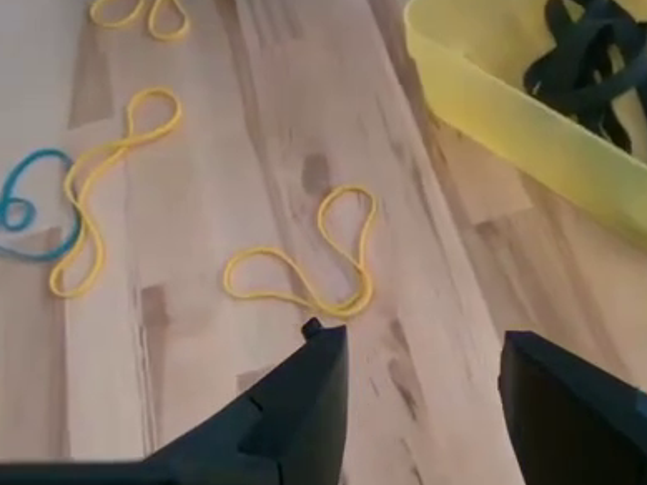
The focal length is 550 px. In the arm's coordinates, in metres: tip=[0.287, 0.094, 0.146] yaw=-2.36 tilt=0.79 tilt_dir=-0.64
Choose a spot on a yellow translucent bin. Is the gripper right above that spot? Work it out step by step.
Yellow translucent bin: at (478, 35)
Going straight down, the gripper lands at: (450, 429)
Gap right in the picture ≈ 0.029 m
Gap up in the picture ≈ 0.241 m
Picture right, in the arm's axes = (cos(yaw), sin(yaw)) = (cos(-2.36), sin(-2.36)) = (-0.710, -0.704)
Picture up, in the arm's axes = (-sin(yaw), cos(yaw)) = (0.704, -0.710)
Move = gap right × picture right + gap up × picture up = 0.029 × (-0.710, -0.704) + 0.241 × (0.704, -0.710) = (0.149, -0.192) m
Goal = tip + move = (0.287, 0.094) + (0.149, -0.192) = (0.436, -0.098) m
Length of the move = √(0.149² + (-0.192)²) = 0.243 m
Lined up (within 0.02 m)? 0.243 ≥ 0.02, so no
